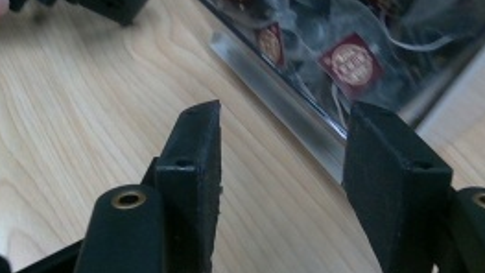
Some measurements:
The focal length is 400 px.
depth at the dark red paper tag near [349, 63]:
0.15 metres
